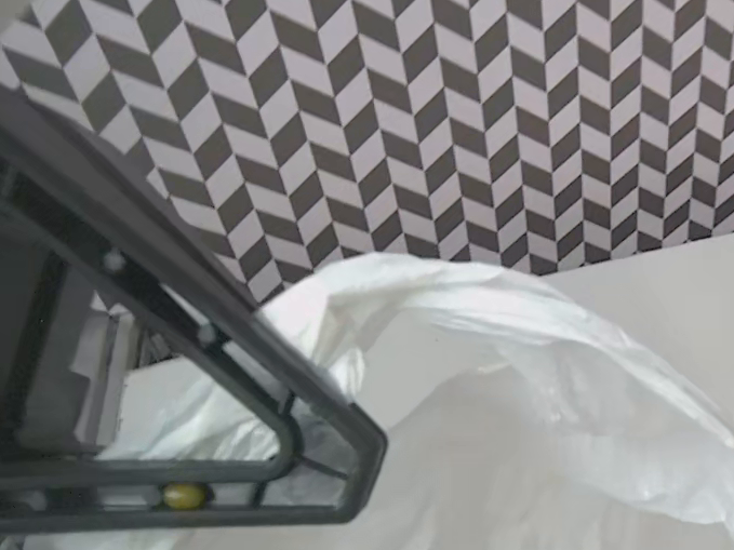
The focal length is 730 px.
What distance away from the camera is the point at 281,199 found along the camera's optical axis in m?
0.552

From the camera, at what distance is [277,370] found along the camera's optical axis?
125mm

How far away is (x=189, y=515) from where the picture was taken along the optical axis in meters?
0.130

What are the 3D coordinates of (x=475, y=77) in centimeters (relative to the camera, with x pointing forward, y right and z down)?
(52.1, 8.0, -12.4)

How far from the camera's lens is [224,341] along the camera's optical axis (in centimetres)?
12.9

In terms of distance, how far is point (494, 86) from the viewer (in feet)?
1.723

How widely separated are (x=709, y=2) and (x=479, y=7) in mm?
167

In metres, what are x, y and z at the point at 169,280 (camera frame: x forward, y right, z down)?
(0.125, -0.028, 0.002)

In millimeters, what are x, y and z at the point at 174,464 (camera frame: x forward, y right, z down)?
(132, -31, 31)

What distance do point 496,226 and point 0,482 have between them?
0.482 metres

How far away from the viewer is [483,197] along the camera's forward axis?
56.8cm

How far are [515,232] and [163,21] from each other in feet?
0.875

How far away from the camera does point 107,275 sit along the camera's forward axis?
0.424 feet

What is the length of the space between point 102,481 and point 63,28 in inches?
16.20

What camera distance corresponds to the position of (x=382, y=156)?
54.4 centimetres

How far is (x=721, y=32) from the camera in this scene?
51.8 cm
